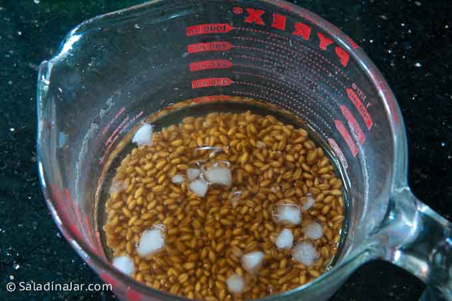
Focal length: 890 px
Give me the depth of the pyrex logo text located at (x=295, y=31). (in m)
0.403 metres
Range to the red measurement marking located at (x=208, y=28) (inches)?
16.3 inches
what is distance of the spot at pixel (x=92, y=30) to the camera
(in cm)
38.6 centimetres
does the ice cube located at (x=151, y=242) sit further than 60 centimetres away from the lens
nope
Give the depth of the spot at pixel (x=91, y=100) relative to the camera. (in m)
0.401 metres
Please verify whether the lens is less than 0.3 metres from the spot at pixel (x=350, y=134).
nope
